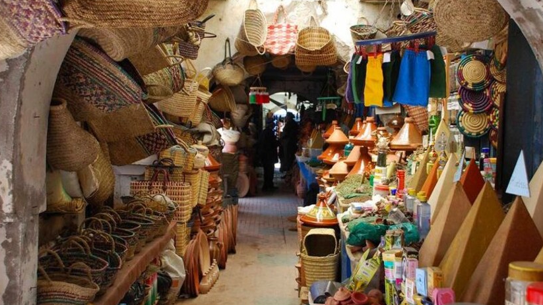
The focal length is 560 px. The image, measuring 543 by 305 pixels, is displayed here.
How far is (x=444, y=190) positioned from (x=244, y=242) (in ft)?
19.6

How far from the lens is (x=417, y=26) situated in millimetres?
4081

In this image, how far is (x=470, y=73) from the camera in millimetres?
3496

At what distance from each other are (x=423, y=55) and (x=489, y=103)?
750 millimetres

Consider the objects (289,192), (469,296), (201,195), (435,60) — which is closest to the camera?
(469,296)

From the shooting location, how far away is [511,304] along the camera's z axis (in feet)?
3.47

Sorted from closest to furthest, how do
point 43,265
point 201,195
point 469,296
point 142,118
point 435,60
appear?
point 469,296 → point 43,265 → point 142,118 → point 435,60 → point 201,195

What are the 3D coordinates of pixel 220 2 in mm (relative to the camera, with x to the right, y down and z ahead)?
(-645, -1904, 7077)

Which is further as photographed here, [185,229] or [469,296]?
[185,229]

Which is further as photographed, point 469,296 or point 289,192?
point 289,192

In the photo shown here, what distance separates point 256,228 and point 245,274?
285 cm

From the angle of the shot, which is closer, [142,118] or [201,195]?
[142,118]

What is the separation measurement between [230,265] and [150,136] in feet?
12.7

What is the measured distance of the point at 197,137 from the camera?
706cm

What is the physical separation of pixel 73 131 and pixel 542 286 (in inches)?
79.9

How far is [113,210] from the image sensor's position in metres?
3.42

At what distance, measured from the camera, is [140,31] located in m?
2.53

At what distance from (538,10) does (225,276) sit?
514cm

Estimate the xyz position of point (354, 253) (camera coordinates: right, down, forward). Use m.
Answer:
(0.53, 0.65, 3.55)

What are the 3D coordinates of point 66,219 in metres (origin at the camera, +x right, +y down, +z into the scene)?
(-1.20, 0.39, 3.28)

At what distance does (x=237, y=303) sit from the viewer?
18.1ft

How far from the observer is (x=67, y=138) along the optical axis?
2.40m

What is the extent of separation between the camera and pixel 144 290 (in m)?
3.69
